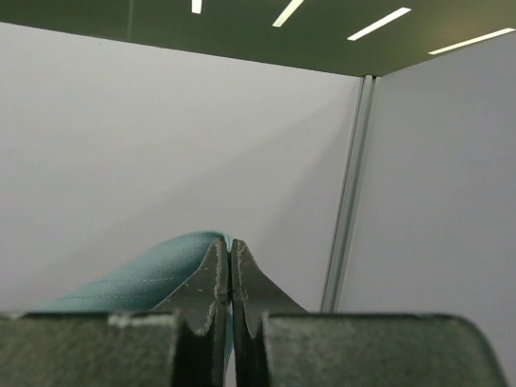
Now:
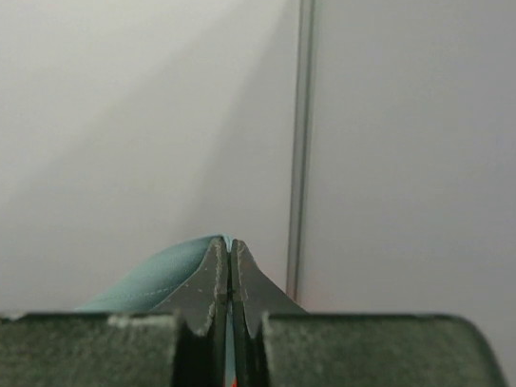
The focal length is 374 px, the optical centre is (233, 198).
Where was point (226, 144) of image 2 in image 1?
[265, 242]
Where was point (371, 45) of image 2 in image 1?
[419, 178]
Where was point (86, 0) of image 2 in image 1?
[165, 99]
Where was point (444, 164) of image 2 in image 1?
[489, 310]
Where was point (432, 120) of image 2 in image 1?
[478, 263]
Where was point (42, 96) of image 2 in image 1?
[106, 173]
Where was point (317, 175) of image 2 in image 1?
[351, 288]
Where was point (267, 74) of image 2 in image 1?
[314, 184]
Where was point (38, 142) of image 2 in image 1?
[92, 212]
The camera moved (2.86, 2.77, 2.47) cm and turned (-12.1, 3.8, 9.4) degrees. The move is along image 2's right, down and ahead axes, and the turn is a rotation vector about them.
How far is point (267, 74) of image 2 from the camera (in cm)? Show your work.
Match in image 1: (314, 184)
Lens distortion: small
Without the rotation = (314, 184) rotated by (12.1, -3.8, -9.4) degrees = (281, 93)
Shift in y = 93 - 74 = 19 px
Pixels from centre = 93 - 198 = -105 px
Depth = (focal length * move down - pixels from centre * move ahead) / shift = (374 * 2.77 - (-105) * 2.47) / 19 = (1035.98 - (-259.35)) / 19 = 1295.33 / 19 = 68.2 cm
